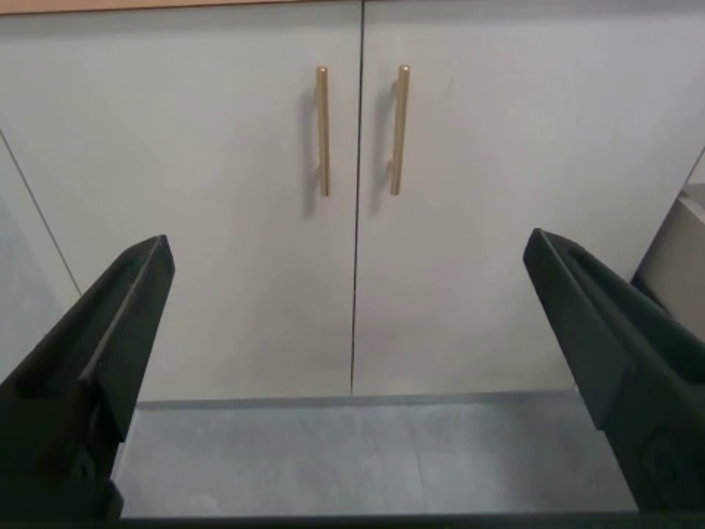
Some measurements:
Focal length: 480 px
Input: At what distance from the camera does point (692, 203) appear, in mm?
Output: 641 mm
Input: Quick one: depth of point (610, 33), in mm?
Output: 473 mm
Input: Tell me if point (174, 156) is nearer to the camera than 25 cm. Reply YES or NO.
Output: NO
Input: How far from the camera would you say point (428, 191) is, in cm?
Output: 57.9 cm
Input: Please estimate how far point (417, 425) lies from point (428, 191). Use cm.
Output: 56.5 cm
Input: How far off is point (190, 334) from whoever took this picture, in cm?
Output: 71.6 cm
